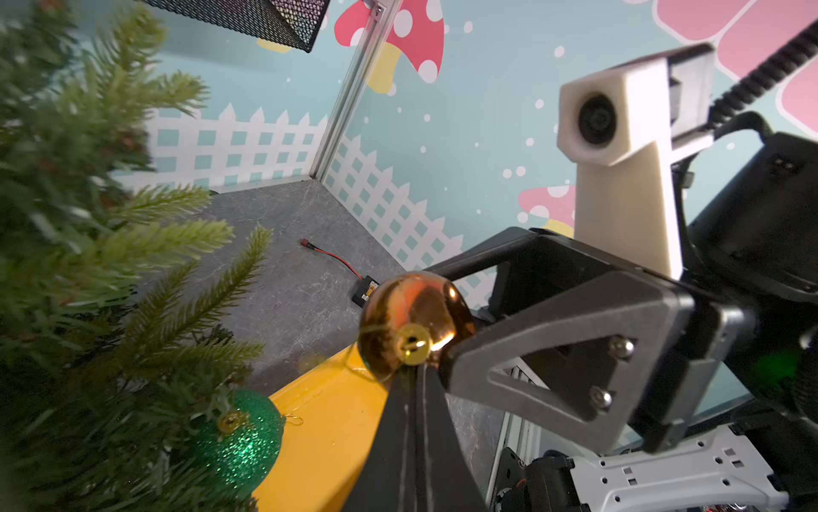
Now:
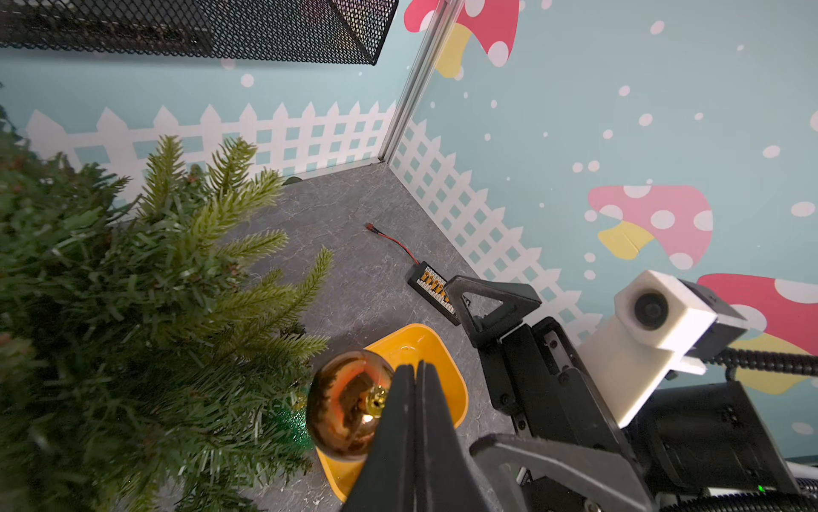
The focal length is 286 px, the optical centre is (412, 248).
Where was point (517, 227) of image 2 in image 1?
[457, 236]
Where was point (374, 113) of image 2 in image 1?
[304, 125]
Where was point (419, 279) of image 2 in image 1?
[365, 294]
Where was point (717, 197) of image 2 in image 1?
hidden
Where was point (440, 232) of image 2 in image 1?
[381, 247]
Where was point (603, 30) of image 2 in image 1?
[516, 52]
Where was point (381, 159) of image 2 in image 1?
[313, 176]
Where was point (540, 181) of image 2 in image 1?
[475, 189]
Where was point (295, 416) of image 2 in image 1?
[227, 442]
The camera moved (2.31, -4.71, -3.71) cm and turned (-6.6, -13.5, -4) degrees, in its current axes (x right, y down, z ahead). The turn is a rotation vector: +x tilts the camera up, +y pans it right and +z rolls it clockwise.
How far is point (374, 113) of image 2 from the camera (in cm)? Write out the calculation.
In image 1: (304, 125)
Lens distortion: small, but non-square pixels can throw off triangulation
Estimated depth ≈ 72.5 cm
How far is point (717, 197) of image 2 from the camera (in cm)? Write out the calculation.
In image 1: hidden, so can't triangulate
Estimated depth ≈ 44.5 cm
